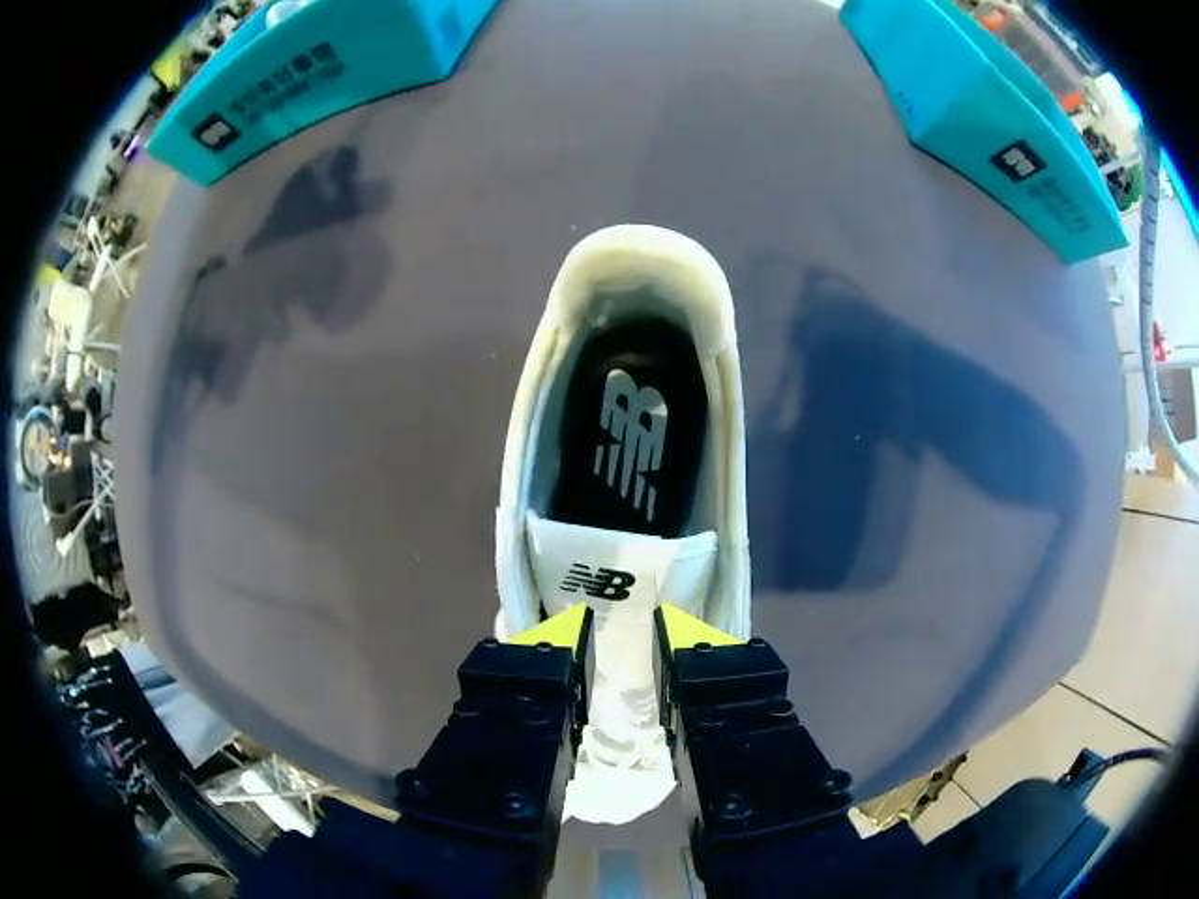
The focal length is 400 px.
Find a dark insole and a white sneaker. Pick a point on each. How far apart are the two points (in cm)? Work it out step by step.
Dark insole: pixel (634, 416), depth ≈ 16.0 cm
White sneaker: pixel (622, 486), depth ≈ 16.2 cm
Difference across the image ≈ 2.9 cm
Depth difference = 16.2 − 16.0 = 0.2 cm
Total distance = √(difference across the image² + depth difference²) = √(2.9² + 0.2²) = 2.9 cm
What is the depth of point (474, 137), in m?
0.18
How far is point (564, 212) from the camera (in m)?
0.19
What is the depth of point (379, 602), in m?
0.20
